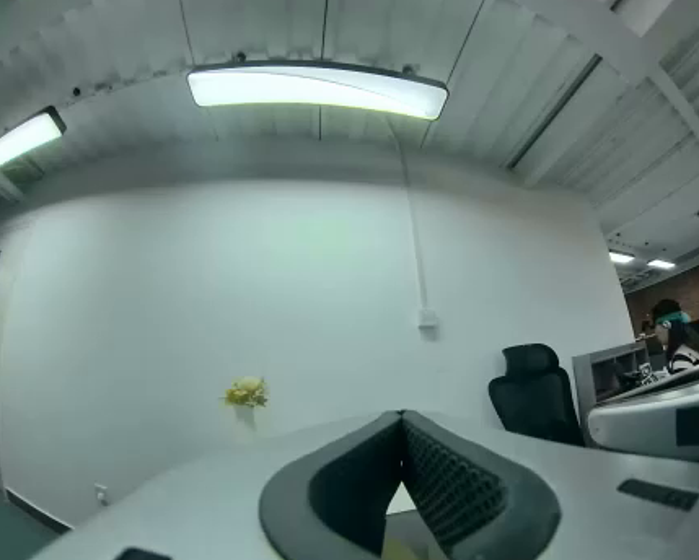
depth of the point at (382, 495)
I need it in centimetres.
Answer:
8.3
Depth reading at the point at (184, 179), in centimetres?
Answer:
145.2
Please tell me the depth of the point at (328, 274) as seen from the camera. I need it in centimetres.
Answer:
122.8
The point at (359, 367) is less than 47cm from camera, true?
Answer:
No
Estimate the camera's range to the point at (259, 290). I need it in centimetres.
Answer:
118.6
